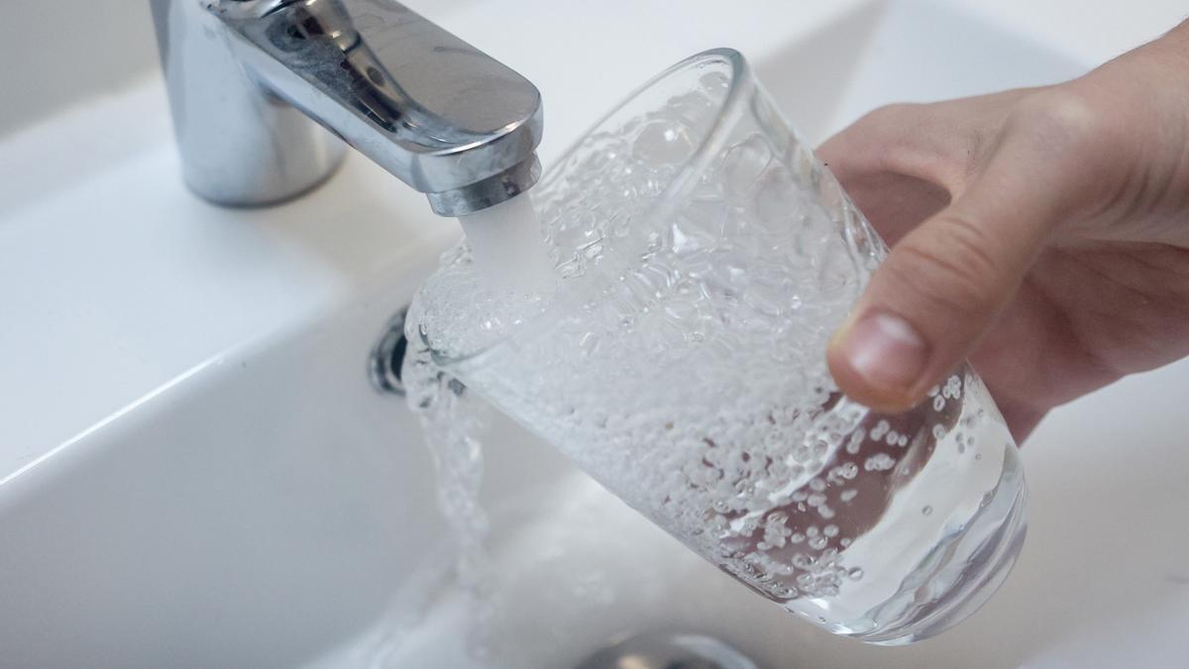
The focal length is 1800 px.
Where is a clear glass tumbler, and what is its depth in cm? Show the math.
Position in the image: (737, 368)
Edge pixels: (552, 172), (965, 615)
Size in pixels = √((965 - 552)² + (615 - 172)²) = 606 px
Actual size ≈ 12.3 cm
Distance = focal length × actual size / size in pixels = 1800 × 12.3 / 606 = 36.5 cm
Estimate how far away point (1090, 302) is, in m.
0.52
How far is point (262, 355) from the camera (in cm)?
44.2
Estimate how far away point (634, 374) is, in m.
0.35
